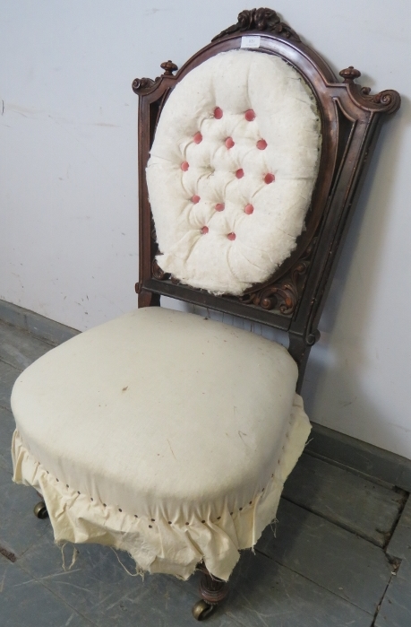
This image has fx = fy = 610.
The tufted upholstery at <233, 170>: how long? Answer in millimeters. around 453 mm
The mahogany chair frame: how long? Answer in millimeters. around 1044 mm
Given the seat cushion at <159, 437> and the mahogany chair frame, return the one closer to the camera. the seat cushion
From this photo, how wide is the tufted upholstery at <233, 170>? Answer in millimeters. Somewhere near 310 mm.
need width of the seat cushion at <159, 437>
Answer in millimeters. Looks like 466 mm.
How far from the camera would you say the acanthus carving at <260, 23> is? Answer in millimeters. About 1115 mm from the camera.
